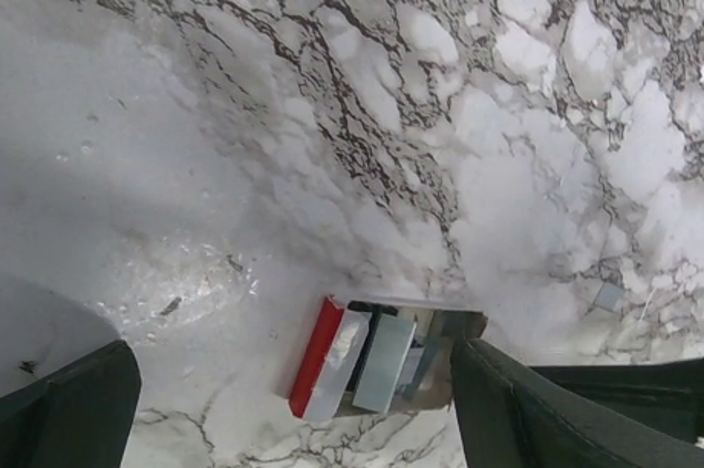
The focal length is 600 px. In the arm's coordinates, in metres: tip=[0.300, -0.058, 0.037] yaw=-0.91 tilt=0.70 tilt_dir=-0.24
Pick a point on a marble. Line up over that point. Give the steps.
Marble: pixel (155, 124)
Where the gripper would land: (246, 310)
Error right in the image: about -0.020 m
Error up in the image: about 0.054 m
Image right, in the arm's axes = (cos(yaw), sin(yaw)) = (cos(-0.91), sin(-0.91)) = (0.614, -0.790)
Image up, in the arm's axes = (-sin(yaw), cos(yaw)) = (0.790, 0.614)
Move = error right * image right + error up * image up = -0.020 * (0.614, -0.790) + 0.054 * (0.790, 0.614) = (0.030, 0.049) m
Goal = tip + move = (0.300, -0.058) + (0.030, 0.049) = (0.330, -0.009) m
Distance to move = sqrt(0.030^2 + 0.049^2) = 0.057 m
Lined up before moving (within 0.02 m)? 0.057 >= 0.02, so no
